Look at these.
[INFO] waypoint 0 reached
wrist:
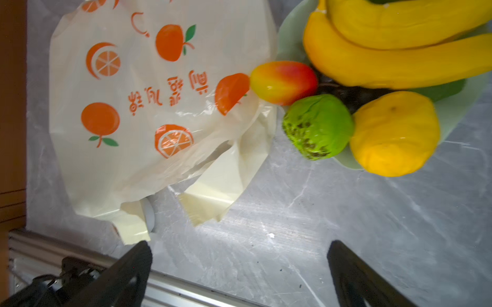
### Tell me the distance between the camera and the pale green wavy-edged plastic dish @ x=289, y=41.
23.9 centimetres.

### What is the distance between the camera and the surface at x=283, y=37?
23.3 centimetres.

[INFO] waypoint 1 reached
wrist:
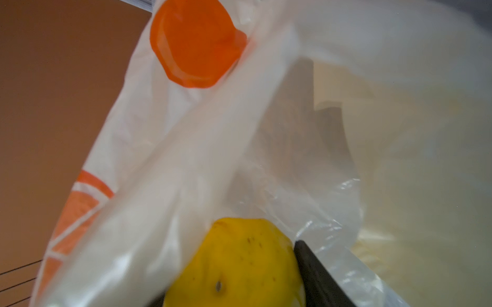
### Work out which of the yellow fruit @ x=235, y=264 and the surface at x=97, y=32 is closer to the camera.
The yellow fruit @ x=235, y=264.

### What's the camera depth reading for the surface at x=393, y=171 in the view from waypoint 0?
17.8 centimetres.

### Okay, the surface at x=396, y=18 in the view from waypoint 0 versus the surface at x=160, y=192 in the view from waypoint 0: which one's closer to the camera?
The surface at x=396, y=18 in the view from waypoint 0.

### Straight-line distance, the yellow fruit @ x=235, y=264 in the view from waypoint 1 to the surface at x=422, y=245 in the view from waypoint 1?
13.4 centimetres.

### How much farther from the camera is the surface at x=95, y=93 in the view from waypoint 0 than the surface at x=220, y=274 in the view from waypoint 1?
17.5 centimetres.

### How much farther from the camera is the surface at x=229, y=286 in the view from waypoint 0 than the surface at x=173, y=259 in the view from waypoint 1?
25.3 centimetres.

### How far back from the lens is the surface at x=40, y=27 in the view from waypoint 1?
36.7 centimetres.

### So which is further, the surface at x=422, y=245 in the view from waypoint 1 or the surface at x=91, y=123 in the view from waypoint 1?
The surface at x=91, y=123 in the view from waypoint 1.

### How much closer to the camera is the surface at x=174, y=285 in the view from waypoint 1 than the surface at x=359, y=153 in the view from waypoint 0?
11.9 centimetres.

